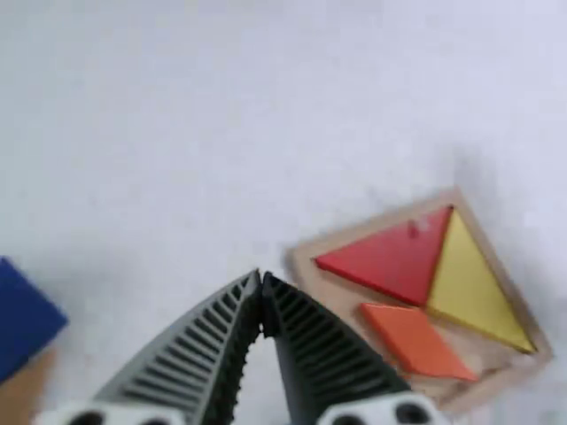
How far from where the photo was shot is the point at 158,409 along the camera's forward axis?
7.4 cm

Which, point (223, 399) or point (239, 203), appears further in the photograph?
point (239, 203)

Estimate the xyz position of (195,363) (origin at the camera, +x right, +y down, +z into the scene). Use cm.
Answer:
(-2.0, 3.3, 8.8)

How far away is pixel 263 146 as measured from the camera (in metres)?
0.243

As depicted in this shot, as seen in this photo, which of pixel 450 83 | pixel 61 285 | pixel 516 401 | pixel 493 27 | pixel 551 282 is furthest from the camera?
pixel 493 27

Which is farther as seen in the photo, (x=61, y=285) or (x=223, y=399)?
(x=61, y=285)

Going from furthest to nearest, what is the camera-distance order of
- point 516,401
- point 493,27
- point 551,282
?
point 493,27 → point 551,282 → point 516,401

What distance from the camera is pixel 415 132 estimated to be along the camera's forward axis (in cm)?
26.9

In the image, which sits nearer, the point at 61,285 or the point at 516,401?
the point at 61,285

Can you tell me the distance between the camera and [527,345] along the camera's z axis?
222 millimetres

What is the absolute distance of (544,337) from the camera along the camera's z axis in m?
0.227

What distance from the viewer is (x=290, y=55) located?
272mm

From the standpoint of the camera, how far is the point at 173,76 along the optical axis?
0.249 metres

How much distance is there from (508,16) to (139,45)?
28.9 cm

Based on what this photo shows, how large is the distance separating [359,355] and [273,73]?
0.707ft

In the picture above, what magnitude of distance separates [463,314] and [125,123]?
219mm

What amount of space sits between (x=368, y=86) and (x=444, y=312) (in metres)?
0.155

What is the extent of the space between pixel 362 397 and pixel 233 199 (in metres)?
0.160

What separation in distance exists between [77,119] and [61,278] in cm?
9.1

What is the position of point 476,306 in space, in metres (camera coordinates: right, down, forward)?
(0.107, 0.053, 0.224)

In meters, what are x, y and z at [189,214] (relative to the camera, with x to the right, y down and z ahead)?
(-0.052, 0.001, 0.219)

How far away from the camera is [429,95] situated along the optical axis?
0.927ft

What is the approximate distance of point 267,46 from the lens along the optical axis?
272mm
